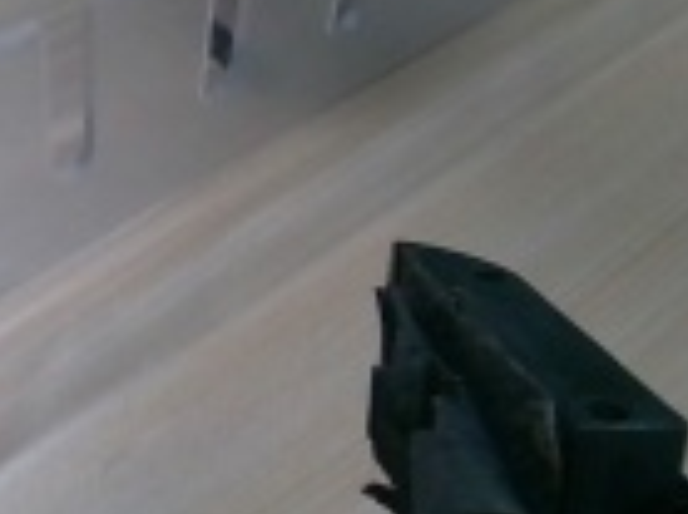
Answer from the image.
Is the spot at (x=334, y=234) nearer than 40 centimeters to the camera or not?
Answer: Yep
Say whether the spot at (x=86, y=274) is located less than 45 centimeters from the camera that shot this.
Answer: Yep
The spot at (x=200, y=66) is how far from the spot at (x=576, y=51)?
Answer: My estimate is 13.4 centimeters.
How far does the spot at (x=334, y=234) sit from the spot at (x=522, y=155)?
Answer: 5.8 centimeters or so.
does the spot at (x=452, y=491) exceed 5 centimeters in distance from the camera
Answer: Yep
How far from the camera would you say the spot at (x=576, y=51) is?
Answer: Its depth is about 31.2 centimeters.
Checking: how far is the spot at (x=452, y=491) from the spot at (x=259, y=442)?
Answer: Somewhere around 12.7 centimeters.
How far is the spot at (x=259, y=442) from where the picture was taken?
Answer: Roughly 21.0 centimeters from the viewpoint.
